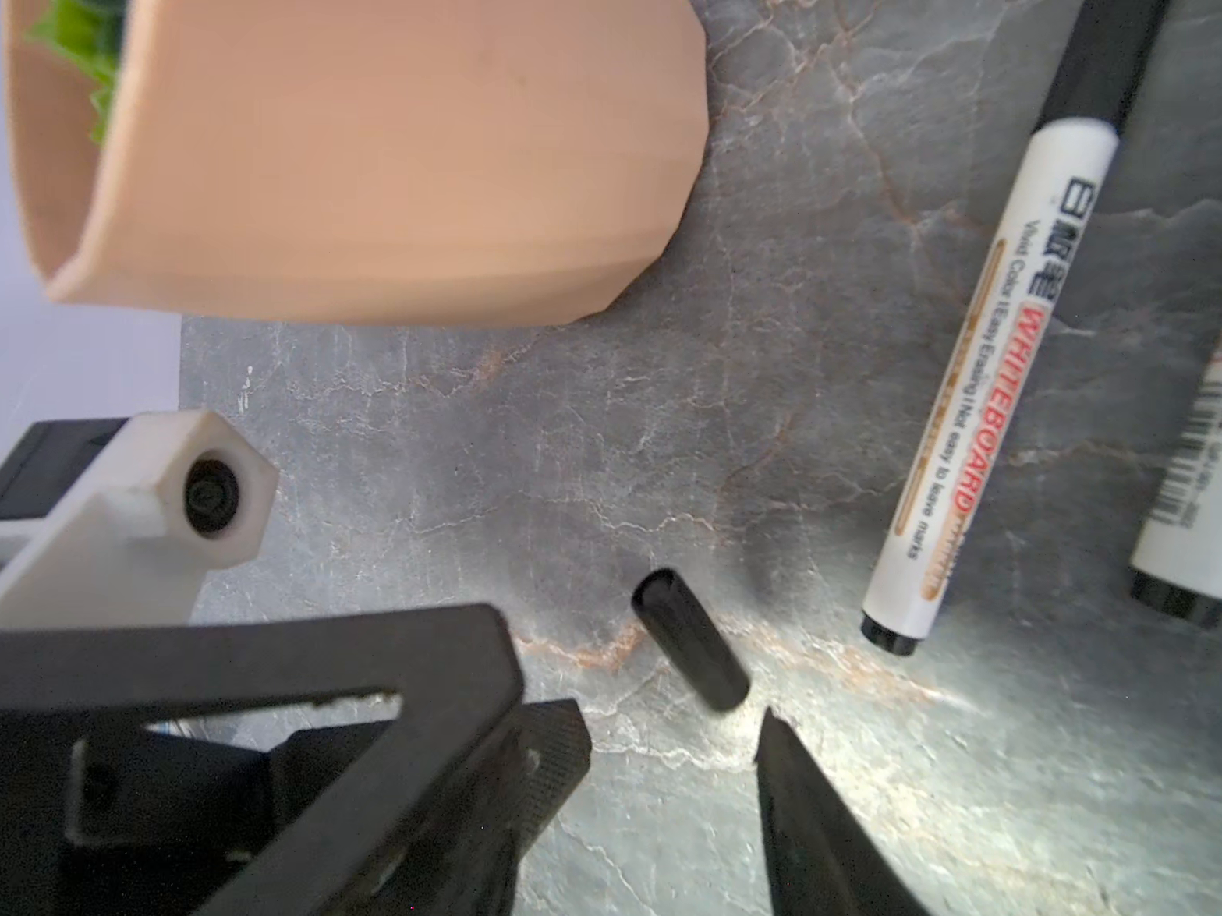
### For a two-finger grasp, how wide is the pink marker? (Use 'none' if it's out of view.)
none

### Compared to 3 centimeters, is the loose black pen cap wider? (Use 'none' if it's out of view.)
No

